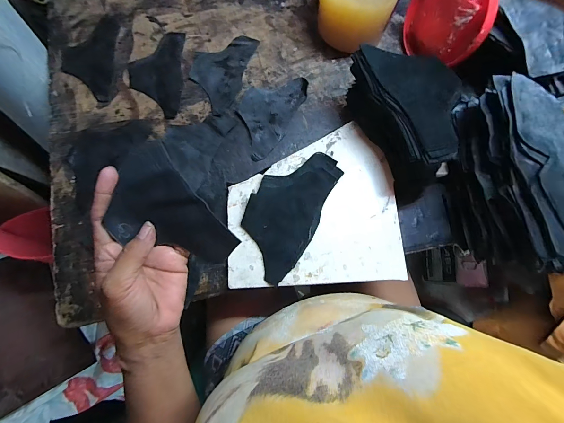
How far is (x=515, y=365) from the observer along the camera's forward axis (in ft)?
0.550

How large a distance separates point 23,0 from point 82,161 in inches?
13.70

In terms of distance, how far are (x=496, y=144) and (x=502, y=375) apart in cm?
24.9

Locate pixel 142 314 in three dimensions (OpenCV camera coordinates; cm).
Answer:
(-12.0, 8.8, 24.3)

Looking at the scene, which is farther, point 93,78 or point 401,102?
point 93,78

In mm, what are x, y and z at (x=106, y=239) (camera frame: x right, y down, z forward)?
(-156, 25, 254)

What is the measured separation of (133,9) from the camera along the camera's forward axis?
1.507ft

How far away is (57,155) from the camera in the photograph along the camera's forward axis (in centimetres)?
39.9

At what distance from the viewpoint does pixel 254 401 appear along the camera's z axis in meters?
0.206

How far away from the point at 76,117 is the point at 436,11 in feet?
1.737

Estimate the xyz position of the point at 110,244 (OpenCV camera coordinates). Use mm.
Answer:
(-153, 30, 254)

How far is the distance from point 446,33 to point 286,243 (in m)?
0.356

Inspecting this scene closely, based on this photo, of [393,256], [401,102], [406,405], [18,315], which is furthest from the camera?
[18,315]

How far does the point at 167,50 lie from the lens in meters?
0.443

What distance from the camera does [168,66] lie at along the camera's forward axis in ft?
1.426

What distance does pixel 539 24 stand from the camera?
32.5 cm

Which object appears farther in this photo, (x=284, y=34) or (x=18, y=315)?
(x=18, y=315)

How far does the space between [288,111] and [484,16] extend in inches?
10.56

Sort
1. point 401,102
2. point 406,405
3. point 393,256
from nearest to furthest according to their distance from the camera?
point 406,405, point 401,102, point 393,256

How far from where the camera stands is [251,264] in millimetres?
346

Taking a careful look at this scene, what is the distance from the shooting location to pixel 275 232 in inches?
13.58

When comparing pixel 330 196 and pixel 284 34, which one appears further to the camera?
pixel 284 34

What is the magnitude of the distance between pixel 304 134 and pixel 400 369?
319 millimetres
